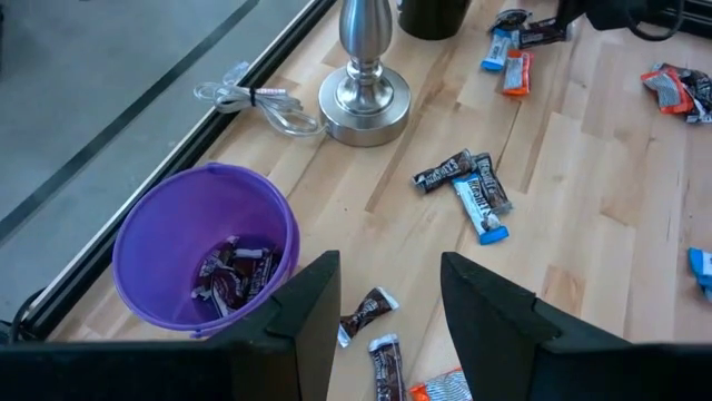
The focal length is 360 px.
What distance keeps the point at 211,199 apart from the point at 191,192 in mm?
23

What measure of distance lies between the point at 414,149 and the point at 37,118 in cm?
196.3

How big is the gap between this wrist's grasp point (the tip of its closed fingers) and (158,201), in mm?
290

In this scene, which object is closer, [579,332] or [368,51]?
[579,332]

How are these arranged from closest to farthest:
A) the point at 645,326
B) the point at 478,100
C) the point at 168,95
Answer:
1. the point at 645,326
2. the point at 478,100
3. the point at 168,95

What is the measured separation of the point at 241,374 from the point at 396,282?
1.216 feet

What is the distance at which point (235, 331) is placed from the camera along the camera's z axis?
62 millimetres

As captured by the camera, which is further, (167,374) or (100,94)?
(100,94)

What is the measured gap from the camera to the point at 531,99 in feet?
1.73

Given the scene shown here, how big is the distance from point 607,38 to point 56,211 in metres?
1.83

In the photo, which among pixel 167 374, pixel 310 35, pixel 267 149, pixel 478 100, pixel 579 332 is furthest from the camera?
pixel 310 35

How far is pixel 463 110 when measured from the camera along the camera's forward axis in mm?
518

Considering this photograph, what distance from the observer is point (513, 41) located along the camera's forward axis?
57.8 centimetres

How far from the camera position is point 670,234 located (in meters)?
0.42

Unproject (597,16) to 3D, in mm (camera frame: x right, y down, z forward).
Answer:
(299, -235, 445)

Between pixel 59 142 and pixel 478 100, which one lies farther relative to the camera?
pixel 59 142

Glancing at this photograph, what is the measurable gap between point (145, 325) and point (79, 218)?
132.9cm

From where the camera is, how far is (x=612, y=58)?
22.48 inches

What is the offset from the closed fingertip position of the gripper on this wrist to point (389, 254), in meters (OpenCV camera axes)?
(0.025, 0.039, 0.304)

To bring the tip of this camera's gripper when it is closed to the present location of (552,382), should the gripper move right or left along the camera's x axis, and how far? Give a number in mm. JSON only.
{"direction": "right", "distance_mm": 20}

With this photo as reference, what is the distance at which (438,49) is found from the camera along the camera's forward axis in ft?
1.90

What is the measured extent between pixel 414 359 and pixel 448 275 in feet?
0.97

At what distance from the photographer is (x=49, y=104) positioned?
1685 millimetres

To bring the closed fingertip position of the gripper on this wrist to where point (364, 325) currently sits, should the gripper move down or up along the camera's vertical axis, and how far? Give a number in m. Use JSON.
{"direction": "down", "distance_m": 0.107}

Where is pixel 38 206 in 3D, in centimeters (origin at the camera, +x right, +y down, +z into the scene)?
(-127.5, 1.0, 141.5)

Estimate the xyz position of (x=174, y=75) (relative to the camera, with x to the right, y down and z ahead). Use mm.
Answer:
(-921, -640, 1778)

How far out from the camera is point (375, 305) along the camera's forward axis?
368 millimetres
